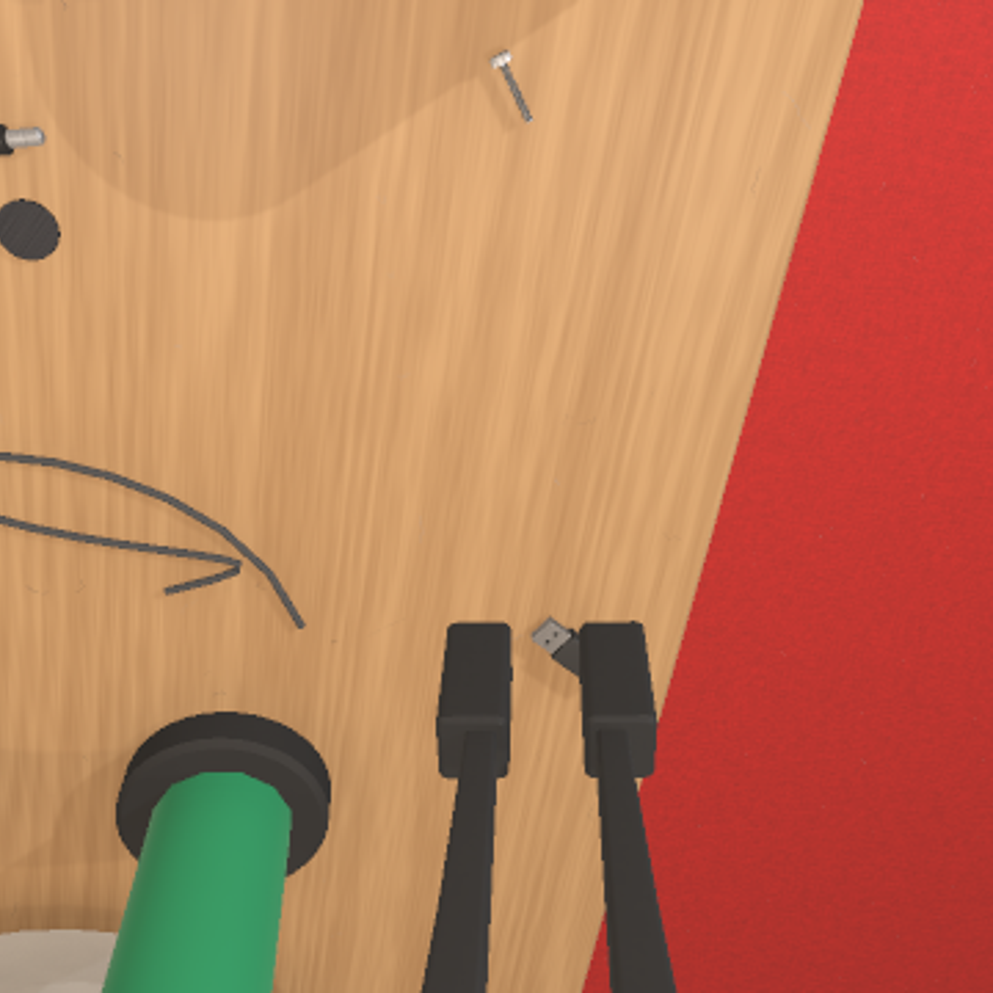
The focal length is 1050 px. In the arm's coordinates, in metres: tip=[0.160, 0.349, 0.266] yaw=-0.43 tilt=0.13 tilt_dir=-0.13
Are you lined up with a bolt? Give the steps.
Bolt: at (511, 84)
Where the gripper would land: (441, 165)
Error right in the image: about 0.024 m
Error up in the image: about 0.026 m
Image right, in the arm's axes = (cos(yaw), sin(yaw)) = (cos(-0.43), sin(-0.43)) = (0.909, -0.417)
Image up, in the arm's axes = (-sin(yaw), cos(yaw)) = (0.417, 0.909)
Move = error right * image right + error up * image up = 0.024 * (0.909, -0.417) + 0.026 * (0.417, 0.909) = (0.033, 0.014) m
New position = tip + move = (0.160, 0.349) + (0.033, 0.014) = (0.193, 0.363) m
Distance to move = sqrt(0.033^2 + 0.014^2) = 0.036 m
Lined up (within 0.02 m)? 0.036 >= 0.02, so no
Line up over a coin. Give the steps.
Coin: at (26, 230)
Where the gripper would land: (441, 165)
Error right in the image: about -0.138 m
Error up in the image: about -0.016 m
Image right, in the arm's axes = (cos(yaw), sin(yaw)) = (cos(-0.43), sin(-0.43)) = (0.909, -0.417)
Image up, in the arm's axes = (-sin(yaw), cos(yaw)) = (0.417, 0.909)
Move = error right * image right + error up * image up = -0.138 * (0.909, -0.417) + (-0.016) * (0.417, 0.909) = (-0.132, 0.043) m
New position = tip + move = (0.160, 0.349) + (-0.132, 0.043) = (0.028, 0.392) m
Distance to move = sqrt((-0.132)^2 + 0.043^2) = 0.139 m
Already lined up (within 0.02 m)? 0.139 >= 0.02, so no
